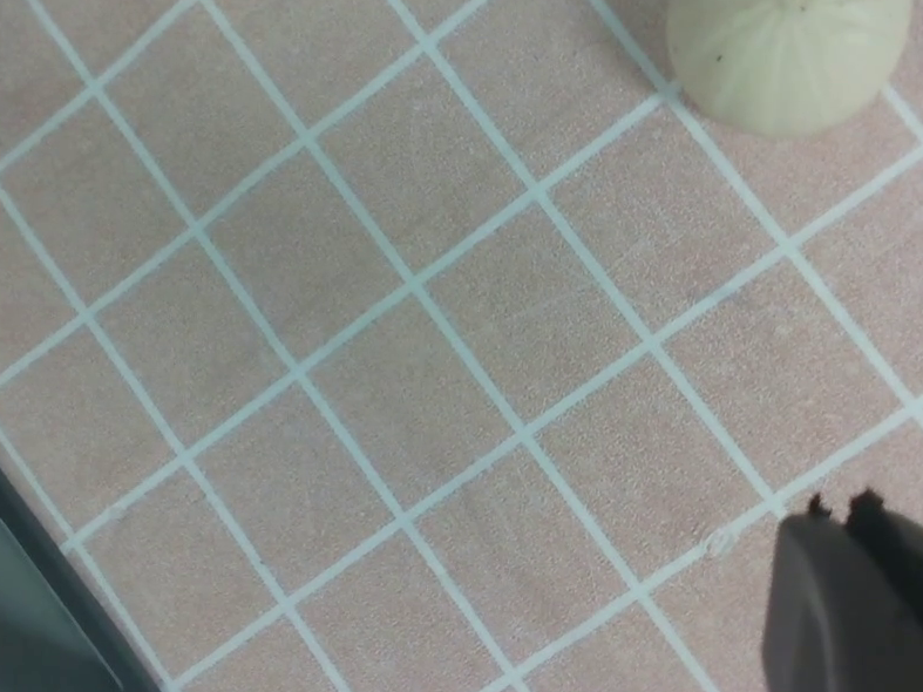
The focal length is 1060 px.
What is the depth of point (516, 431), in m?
0.275
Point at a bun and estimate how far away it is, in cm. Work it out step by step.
Pixel: (787, 14)
Edge pixels: (665, 16), (911, 16)
Size in the image = 911 − 665 = 246 px
True size ≈ 5.2 cm
Distance = focal length × true size ÷ size in the image = 1060 × 5.2 ÷ 246 = 22.4 cm
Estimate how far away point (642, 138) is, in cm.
26.8
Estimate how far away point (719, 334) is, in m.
0.266
